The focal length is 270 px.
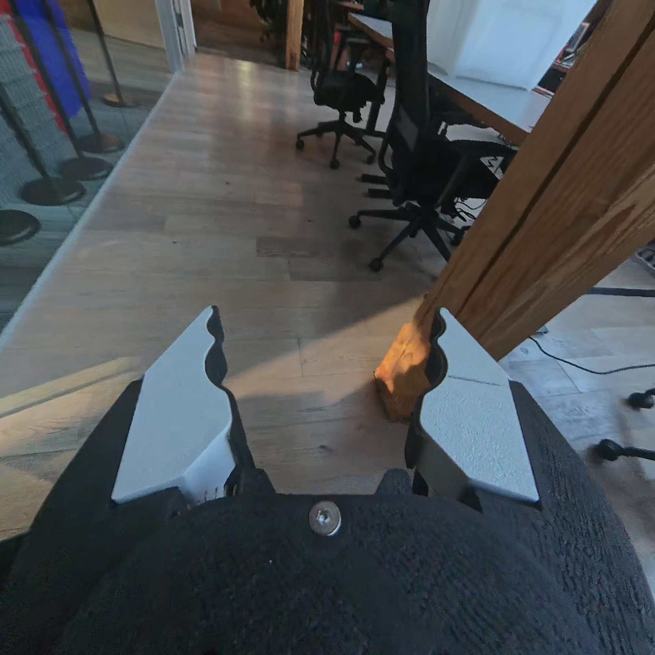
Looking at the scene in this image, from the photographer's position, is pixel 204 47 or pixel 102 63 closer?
pixel 102 63

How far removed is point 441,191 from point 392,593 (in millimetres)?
1347

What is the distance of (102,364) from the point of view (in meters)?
0.904

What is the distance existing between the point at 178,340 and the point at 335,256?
1411mm

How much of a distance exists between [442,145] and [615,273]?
1.686 metres

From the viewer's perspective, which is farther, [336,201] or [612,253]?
[336,201]

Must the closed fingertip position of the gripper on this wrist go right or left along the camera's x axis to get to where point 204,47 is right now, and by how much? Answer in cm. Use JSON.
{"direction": "left", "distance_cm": 174.5}

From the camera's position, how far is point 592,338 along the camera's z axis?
4.577ft

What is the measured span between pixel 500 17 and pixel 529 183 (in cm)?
111.6

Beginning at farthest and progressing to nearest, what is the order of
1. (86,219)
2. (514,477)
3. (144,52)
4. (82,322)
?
(144,52) → (86,219) → (82,322) → (514,477)

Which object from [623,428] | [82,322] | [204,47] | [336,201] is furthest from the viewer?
[204,47]

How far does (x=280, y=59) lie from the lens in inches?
165.41

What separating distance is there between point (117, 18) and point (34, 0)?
205.5cm

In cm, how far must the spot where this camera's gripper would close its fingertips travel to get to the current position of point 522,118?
107.1

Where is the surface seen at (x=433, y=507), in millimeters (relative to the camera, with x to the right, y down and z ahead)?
(20, 34, 51)

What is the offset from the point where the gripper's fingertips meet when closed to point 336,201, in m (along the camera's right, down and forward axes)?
(0.061, -0.829, 1.679)

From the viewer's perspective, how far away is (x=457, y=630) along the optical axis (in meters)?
0.038

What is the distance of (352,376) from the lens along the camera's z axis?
1030 mm

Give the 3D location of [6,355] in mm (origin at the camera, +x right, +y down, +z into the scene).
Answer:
(-1017, 88, 872)

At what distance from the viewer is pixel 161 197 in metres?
1.530

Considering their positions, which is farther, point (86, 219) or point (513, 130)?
point (86, 219)

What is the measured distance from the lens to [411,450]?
0.076 m

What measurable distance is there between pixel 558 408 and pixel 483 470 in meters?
1.400

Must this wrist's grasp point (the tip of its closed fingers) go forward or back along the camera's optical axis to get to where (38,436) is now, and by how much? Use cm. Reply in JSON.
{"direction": "forward", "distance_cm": 60.1}

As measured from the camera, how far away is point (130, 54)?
281.3cm

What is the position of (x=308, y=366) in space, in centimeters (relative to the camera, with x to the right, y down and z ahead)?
(-7.2, 14.5, 102.6)

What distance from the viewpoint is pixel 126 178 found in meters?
1.589
